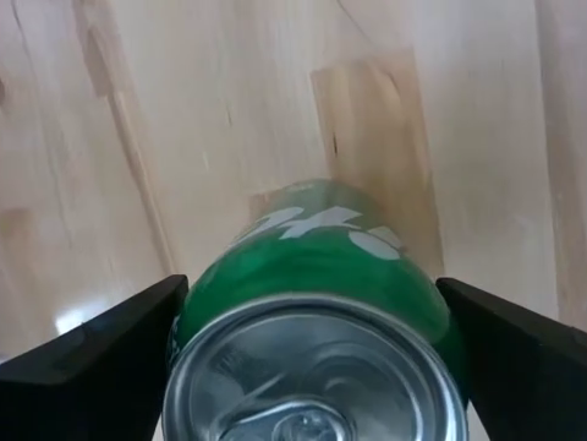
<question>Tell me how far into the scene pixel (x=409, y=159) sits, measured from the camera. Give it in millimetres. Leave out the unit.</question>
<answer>173</answer>
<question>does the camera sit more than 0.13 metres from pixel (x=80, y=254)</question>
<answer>Yes</answer>
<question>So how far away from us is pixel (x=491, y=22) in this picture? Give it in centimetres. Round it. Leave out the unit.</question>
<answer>15</answer>
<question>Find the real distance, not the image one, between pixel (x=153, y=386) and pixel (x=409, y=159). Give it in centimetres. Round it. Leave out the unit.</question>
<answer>14</answer>
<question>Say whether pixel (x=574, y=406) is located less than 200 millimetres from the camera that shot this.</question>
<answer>Yes</answer>
